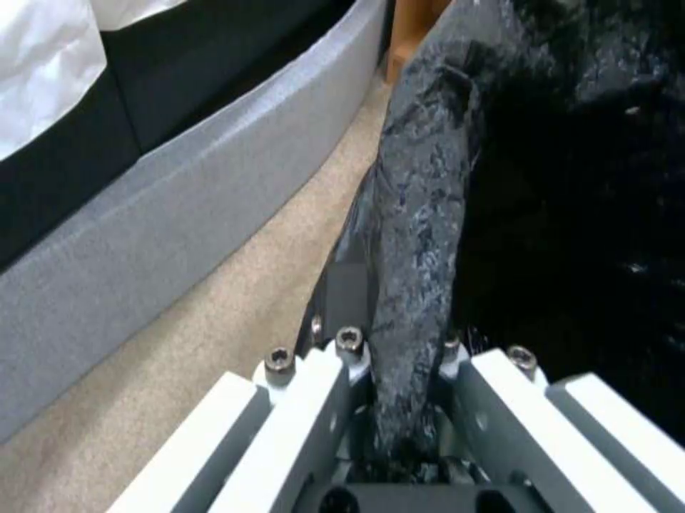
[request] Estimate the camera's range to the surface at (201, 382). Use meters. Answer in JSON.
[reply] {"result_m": 0.491}
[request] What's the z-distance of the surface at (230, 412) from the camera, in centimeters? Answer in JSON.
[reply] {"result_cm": 7.8}
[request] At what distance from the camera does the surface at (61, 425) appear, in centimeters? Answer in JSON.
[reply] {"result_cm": 44.6}
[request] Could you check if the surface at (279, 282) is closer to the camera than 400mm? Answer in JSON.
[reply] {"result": false}
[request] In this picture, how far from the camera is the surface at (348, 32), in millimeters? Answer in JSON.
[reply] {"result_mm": 722}
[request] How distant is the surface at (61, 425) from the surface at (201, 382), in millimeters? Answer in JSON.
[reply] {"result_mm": 174}
